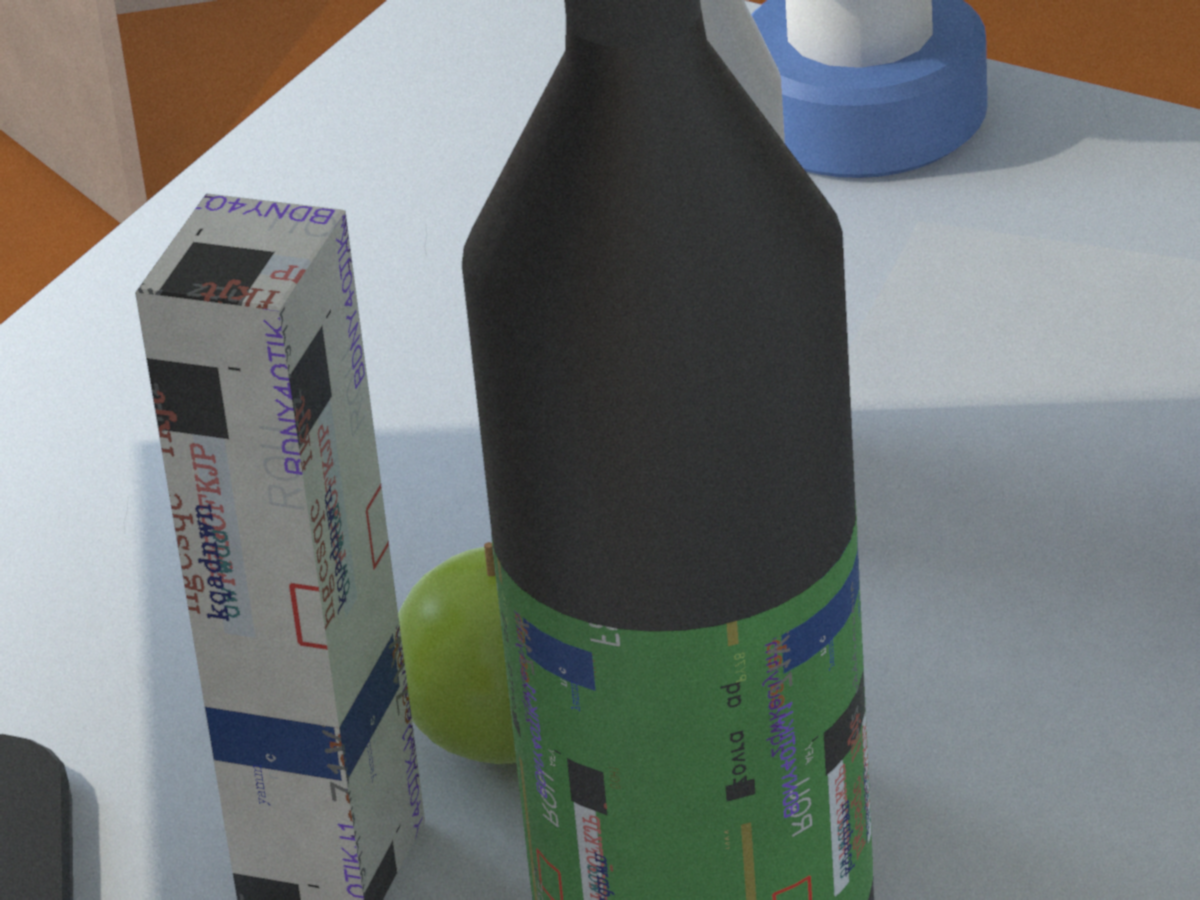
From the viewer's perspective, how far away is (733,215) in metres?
0.926

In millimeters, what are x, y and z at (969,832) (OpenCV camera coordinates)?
(101, 104, 1139)

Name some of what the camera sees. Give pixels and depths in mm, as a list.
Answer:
- box (284, 546): 1052 mm

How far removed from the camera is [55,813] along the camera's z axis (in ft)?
3.804

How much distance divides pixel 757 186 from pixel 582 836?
182 mm

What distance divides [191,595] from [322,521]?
0.146 ft

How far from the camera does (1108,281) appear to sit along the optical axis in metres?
1.348

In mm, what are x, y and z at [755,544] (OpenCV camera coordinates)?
(36, 22, 962)

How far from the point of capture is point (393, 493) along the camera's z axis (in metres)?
1.285

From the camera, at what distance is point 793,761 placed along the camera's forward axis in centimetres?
100.5

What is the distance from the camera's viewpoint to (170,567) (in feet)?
4.144

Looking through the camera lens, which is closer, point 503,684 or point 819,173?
point 503,684

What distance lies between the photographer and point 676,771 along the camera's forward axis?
997 mm

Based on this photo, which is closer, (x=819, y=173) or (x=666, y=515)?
(x=666, y=515)

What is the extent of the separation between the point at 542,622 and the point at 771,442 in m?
0.077

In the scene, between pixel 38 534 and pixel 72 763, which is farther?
pixel 38 534

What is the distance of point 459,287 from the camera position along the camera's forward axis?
1374 mm

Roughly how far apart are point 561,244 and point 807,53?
0.492 meters
